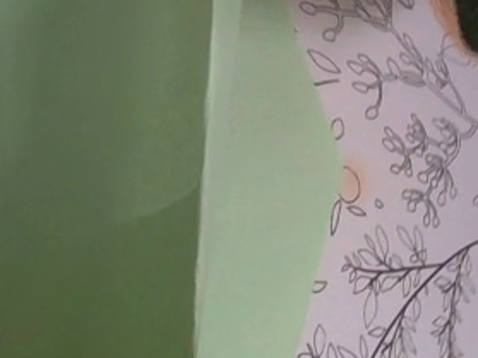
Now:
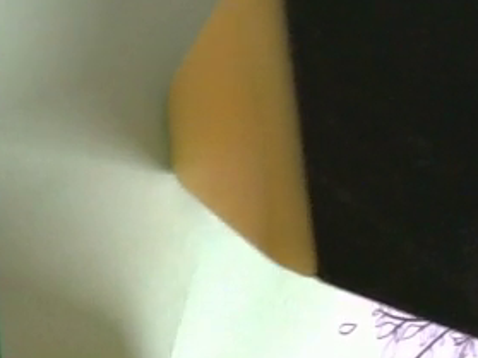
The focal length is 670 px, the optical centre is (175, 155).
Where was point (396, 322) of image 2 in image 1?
[371, 276]
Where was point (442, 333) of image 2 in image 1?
[425, 281]
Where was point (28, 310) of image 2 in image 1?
out of view
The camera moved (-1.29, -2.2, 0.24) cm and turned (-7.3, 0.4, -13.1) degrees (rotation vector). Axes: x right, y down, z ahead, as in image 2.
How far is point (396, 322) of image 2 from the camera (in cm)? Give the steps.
Same point in image 1: (371, 276)
Lens distortion: small
Corrected for the turn = (371, 276) rotated by (7.3, -0.4, 13.1) degrees = (340, 230)
Shift in y = 230 - 322 = -92 px
Pixels from centre = 230 - 155 = 75 px
Depth = (focal length · move down - pixels from centre · move ahead) / shift = (670 · (-2.2) - 75 · 0.24) / (-92) = (-1474 - 18) / (-92) = -1492 / (-92) = 16.2 cm
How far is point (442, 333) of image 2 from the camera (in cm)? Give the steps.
Same point in image 1: (425, 281)
Lens distortion: small
Corrected for the turn = (425, 281) rotated by (7.3, -0.4, 13.1) degrees = (390, 246)
Shift in y = 246 - 333 = -87 px
Pixels from centre = 246 - 155 = 91 px
Depth = (focal length · move down - pixels from centre · move ahead) / shift = (670 · (-2.2) - 91 · 0.24) / (-87) = (-1474 - 21.84) / (-87) = -1495.84 / (-87) = 17.2 cm
